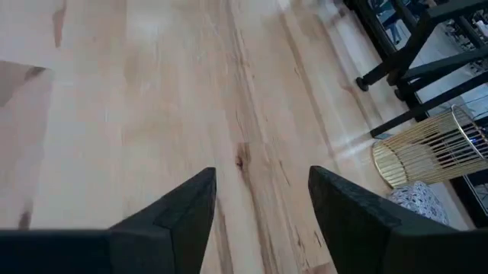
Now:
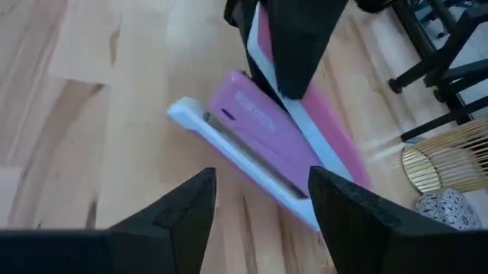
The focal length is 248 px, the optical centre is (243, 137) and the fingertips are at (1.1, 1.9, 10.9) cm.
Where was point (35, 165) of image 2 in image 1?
out of view
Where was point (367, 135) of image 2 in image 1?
[339, 131]
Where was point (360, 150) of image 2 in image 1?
[334, 145]
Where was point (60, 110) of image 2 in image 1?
out of view
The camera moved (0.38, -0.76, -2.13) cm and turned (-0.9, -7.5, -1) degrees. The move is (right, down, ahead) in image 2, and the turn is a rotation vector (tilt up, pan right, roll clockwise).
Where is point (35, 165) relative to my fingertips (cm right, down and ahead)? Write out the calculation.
Same point in image 1: out of view, so can't triangulate
Estimated depth: about 15.7 cm
Right of the camera = (x - centre x) * depth / focal length = (35 - 243) * 15.7 / 248 = -13.2 cm
Down from the camera = (y - centre y) * depth / focal length = (165 - 137) * 15.7 / 248 = 1.8 cm
Offset = (right, down, depth) - fingertips = (-13.2, 1.8, 15.7) - (1.1, 1.9, 10.9) = (-14.3, -0.1, 4.8) cm
Would the fingertips close on that exact spot? no
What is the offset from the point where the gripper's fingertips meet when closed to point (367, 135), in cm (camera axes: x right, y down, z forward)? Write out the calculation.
Same point in image 1: (339, 131)
Lens distortion: small
With the camera's turn undone = (339, 131) rotated by (0.9, 7.5, 1) degrees = (379, 129)
Parallax in x = 379 - 367 = 12 px
Pixels from centre = 379 - 243 = 136 px
Depth = (focal length * move right - pixels from centre * move ahead) / parallax = (248 * 0.38 - 136 * (-2.13)) / 12 = (94.24 - (-289.68)) / 12 = 383.92 / 12 = 32.0 cm
Right of the camera = (x - centre x) * depth / focal length = (367 - 243) * 32.0 / 248 = 16.0 cm
Down from the camera = (y - centre y) * depth / focal length = (135 - 137) * 32.0 / 248 = -0.3 cm
Offset = (right, down, depth) - fingertips = (16.0, -0.3, 32.0) - (1.1, 1.9, 10.9) = (14.9, -2.2, 21.1) cm
Would the fingertips close on that exact spot? no
